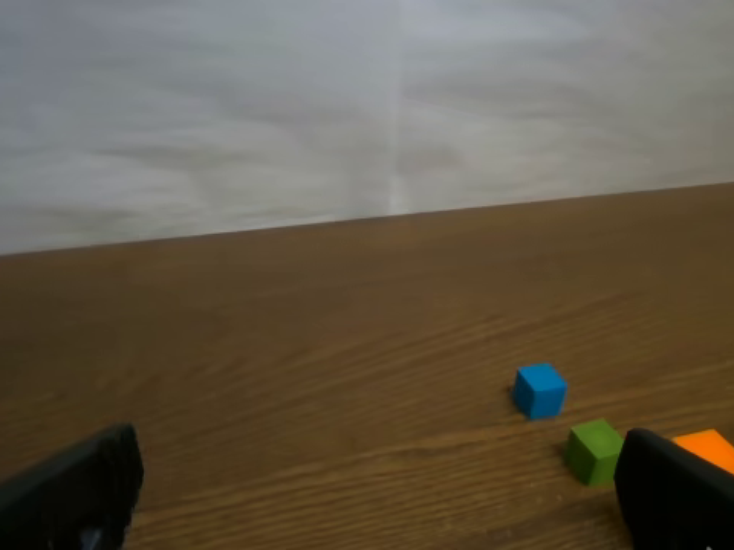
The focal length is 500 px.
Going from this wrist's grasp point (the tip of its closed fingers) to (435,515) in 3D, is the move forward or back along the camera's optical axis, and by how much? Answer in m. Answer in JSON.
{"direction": "forward", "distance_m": 0.190}

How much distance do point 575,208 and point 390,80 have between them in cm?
34.3

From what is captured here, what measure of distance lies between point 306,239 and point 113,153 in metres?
0.235

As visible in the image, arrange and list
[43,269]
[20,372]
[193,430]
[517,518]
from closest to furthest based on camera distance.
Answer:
[517,518] < [193,430] < [20,372] < [43,269]

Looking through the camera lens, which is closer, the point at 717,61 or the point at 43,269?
the point at 43,269

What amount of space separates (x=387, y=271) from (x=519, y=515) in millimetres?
307

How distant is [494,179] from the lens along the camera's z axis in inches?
28.19

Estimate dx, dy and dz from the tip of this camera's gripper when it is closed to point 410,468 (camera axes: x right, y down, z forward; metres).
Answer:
(0.027, 0.087, 0.219)

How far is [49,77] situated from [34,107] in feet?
0.117

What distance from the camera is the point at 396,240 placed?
0.620 m

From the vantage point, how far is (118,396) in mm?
367

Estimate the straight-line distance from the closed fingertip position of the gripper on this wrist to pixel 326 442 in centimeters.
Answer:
25.1

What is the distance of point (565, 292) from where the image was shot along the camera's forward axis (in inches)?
20.33

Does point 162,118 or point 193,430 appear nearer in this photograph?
point 193,430

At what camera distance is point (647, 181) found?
0.807m

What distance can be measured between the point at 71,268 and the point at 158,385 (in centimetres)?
24.7

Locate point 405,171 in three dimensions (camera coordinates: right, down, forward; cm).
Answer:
(5.3, -13.9, 66.7)

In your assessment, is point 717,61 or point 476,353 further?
point 717,61

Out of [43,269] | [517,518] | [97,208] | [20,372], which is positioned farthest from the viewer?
[97,208]

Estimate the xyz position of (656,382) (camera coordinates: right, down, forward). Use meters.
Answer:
(0.234, 0.087, 0.394)

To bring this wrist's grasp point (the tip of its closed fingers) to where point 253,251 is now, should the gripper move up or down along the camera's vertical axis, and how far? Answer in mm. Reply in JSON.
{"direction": "up", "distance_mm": 64}

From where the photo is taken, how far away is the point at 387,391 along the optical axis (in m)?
0.378

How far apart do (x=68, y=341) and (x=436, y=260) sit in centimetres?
37.6

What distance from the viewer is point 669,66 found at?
71.2 cm

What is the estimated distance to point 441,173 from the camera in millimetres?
684

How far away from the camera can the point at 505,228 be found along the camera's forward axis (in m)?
0.664

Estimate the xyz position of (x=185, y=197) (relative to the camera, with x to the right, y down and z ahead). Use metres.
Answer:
(-0.217, -0.093, 0.598)
